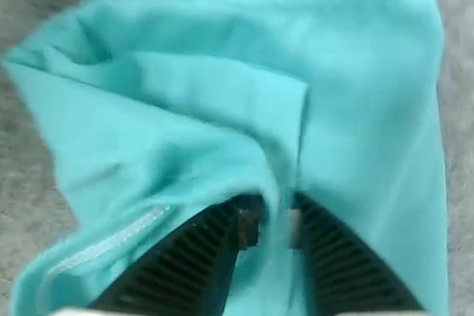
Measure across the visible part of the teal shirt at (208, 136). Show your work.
True span ~ 13.6 cm
Edge pixels: (43, 140), (439, 132)
Apparent span = sqrt((439 - 43)**2 + (140 - 132)**2) = 396 px
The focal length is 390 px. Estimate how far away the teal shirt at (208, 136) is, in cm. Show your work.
Distance = focal length * true span / apparent span = 390 * 13.6 / 396 = 13.4 cm
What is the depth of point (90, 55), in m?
0.121
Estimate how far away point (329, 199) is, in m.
0.146
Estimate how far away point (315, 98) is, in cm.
13.4
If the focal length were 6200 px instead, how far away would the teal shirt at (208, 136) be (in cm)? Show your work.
Distance = focal length * true span / apparent span = 6200 * 13.6 / 396 = 212.9 cm
